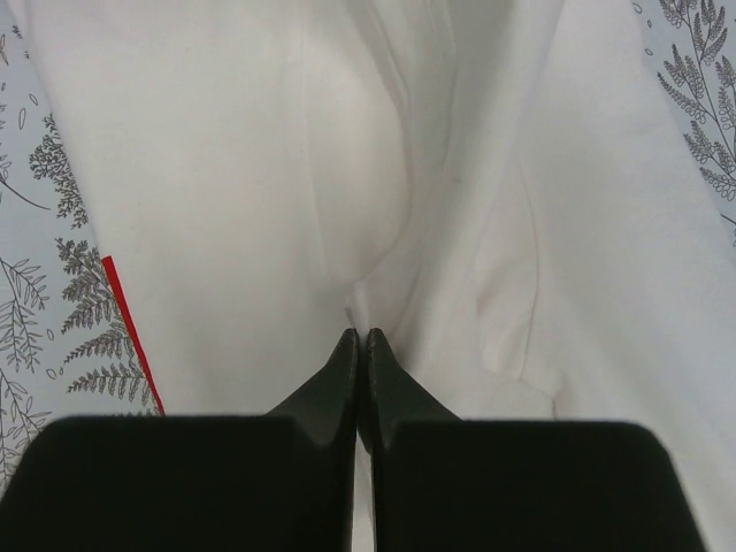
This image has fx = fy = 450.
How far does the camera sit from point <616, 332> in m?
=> Roughly 0.189 m
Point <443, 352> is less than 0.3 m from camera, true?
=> Yes
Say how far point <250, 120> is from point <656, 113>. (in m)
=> Roughly 0.175 m
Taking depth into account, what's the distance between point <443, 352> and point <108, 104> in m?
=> Roughly 0.175 m
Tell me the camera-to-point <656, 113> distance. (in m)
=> Roughly 0.193 m
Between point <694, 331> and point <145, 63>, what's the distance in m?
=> Roughly 0.263 m
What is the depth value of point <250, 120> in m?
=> Roughly 0.193 m
